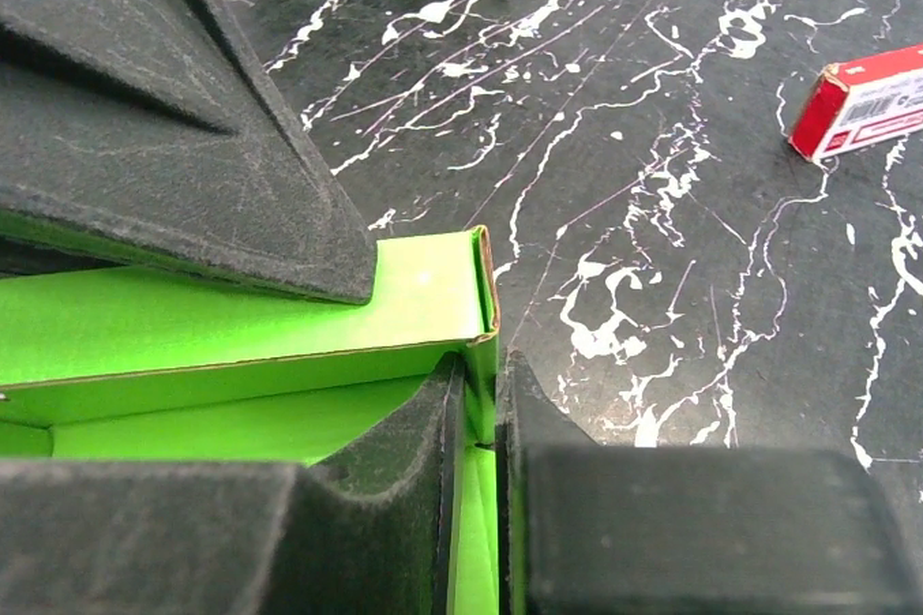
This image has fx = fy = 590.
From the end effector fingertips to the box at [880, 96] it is 202 millimetres.
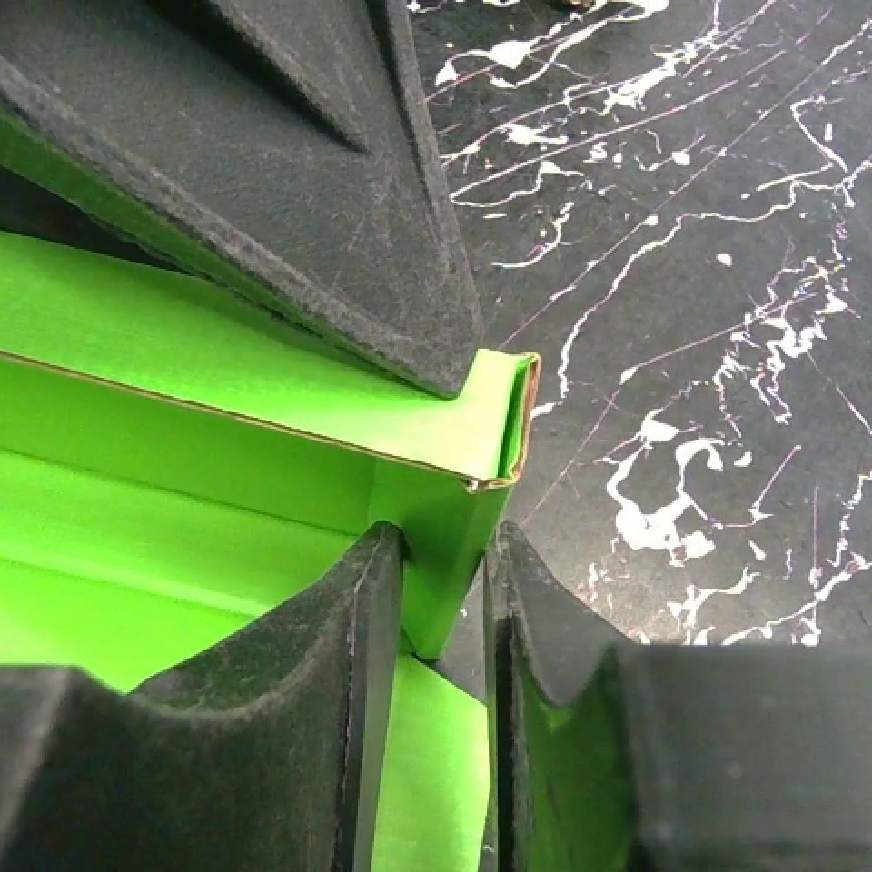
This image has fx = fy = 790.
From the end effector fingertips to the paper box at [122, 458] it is 75 millimetres.
